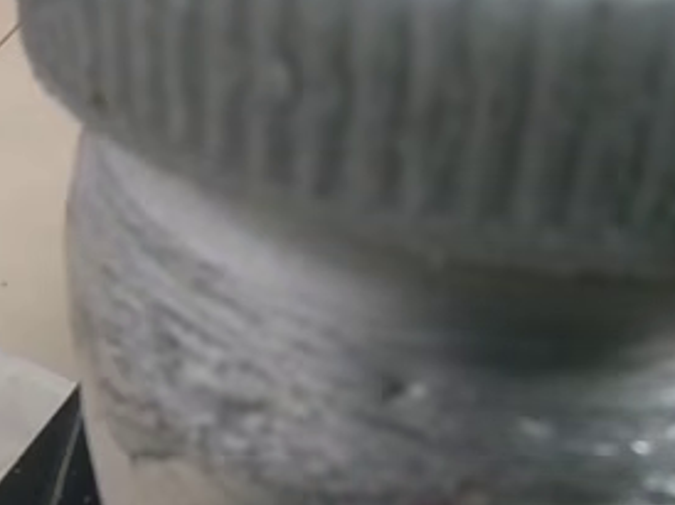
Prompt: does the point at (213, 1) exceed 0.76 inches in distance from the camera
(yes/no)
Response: yes

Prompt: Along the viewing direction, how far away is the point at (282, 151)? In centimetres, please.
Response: 5.0 centimetres

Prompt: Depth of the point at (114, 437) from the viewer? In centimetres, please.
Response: 6.0 centimetres

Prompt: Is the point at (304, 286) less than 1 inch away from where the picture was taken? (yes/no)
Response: no

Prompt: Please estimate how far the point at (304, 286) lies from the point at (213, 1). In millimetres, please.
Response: 16 millimetres

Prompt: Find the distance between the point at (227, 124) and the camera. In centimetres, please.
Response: 5.0 centimetres

